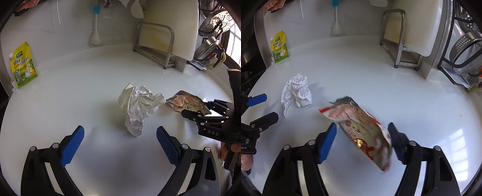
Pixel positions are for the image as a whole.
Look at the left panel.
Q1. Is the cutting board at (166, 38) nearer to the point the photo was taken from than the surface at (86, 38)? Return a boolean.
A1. true

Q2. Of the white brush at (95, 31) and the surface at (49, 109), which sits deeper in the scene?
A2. the white brush at (95, 31)

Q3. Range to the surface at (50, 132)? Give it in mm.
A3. 130 mm or so.

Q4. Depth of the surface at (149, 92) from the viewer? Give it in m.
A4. I'd say 0.151 m.

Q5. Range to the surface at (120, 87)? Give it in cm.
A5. I'd estimate 22.5 cm.

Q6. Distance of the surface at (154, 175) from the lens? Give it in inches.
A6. That's 3.8 in.

